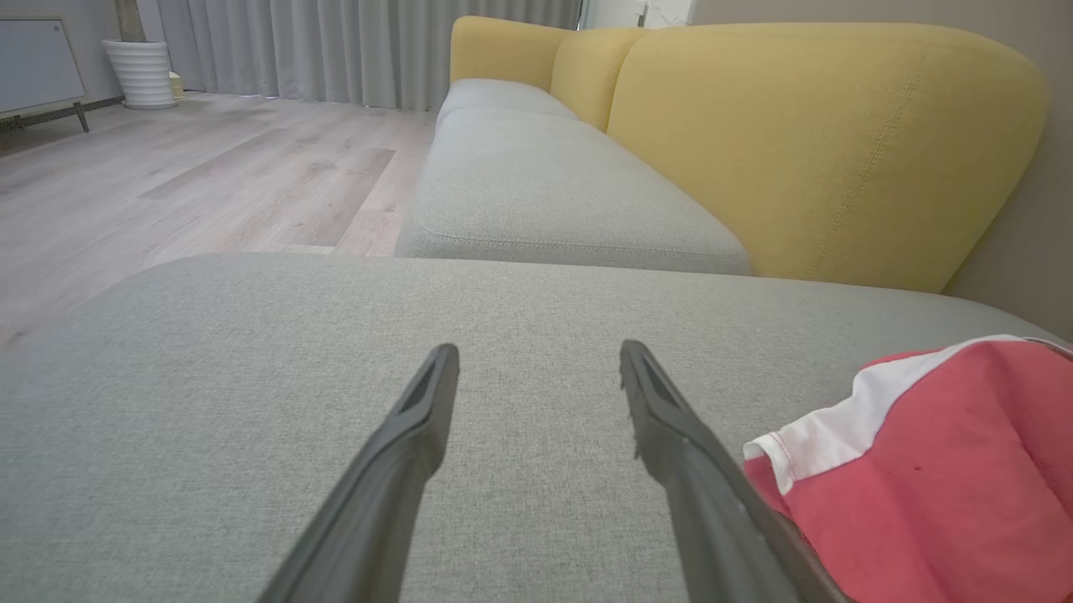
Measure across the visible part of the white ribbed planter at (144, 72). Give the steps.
True span: about 29.0 cm
Endpoints: (118, 77), (169, 68)
Span in the image = sqrt((169 - 118)^2 + (77 - 68)^2) = 52 px
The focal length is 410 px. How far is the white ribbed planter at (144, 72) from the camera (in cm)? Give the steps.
Distance from the camera = focal length * true span / span in the image = 410 * 29.0 / 52 = 228.7 cm
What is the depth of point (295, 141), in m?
2.164
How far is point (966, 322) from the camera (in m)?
0.445
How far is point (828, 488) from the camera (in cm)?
21.3
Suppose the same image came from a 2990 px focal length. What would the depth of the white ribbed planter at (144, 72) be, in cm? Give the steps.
Distance from the camera = focal length * true span / span in the image = 2990 * 29.0 / 52 = 1667.5 cm
